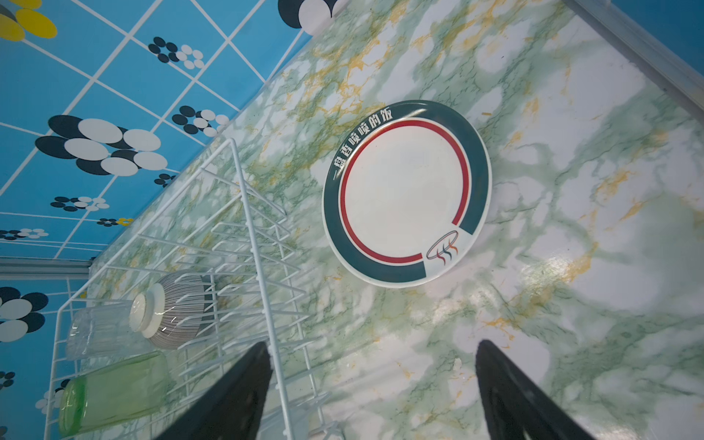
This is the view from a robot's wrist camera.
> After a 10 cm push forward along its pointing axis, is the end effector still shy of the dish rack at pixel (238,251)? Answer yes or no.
yes
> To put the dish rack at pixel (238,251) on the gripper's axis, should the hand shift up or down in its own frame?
down
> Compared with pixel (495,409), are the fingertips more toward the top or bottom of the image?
top
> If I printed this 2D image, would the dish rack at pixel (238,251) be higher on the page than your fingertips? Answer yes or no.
yes
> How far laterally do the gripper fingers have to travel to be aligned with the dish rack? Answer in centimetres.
left by 21.4 cm
